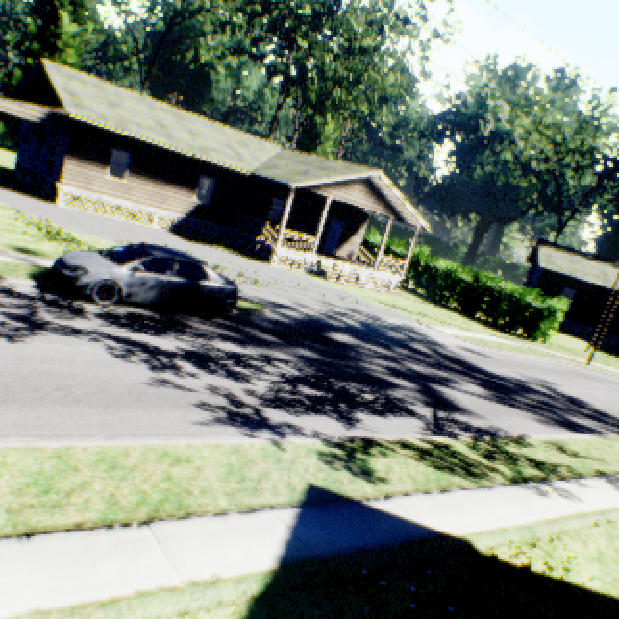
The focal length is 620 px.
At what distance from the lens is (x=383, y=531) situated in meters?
8.36

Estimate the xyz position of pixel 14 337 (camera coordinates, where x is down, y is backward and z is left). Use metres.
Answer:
(0.60, -12.24, 5.65)

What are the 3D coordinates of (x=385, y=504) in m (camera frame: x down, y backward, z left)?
(3.05, -9.22, -1.20)

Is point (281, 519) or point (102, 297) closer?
point (281, 519)

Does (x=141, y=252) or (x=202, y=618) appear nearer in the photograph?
(x=202, y=618)

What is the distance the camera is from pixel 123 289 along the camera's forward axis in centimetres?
1651

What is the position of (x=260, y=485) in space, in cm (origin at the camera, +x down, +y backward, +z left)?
(257, -873, 69)

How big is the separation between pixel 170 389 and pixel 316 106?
64.9 meters

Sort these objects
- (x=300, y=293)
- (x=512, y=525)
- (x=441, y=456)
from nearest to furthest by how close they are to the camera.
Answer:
(x=512, y=525)
(x=441, y=456)
(x=300, y=293)

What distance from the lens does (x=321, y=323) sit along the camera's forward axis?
2259 centimetres

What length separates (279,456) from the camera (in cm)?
990

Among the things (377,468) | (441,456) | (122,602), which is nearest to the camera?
(122,602)

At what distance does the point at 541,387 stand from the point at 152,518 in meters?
19.3

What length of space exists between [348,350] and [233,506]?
11866 millimetres

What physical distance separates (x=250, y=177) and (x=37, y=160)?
1183 cm

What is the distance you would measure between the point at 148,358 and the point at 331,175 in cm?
2414

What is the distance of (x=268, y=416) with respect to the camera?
11.9 meters

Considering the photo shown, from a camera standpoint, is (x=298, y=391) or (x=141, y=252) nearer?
(x=298, y=391)

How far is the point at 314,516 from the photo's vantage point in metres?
8.27

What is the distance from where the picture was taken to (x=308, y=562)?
7.12m

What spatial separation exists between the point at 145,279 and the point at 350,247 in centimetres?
2872

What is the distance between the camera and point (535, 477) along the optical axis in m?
12.4

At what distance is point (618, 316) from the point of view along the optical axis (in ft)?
159
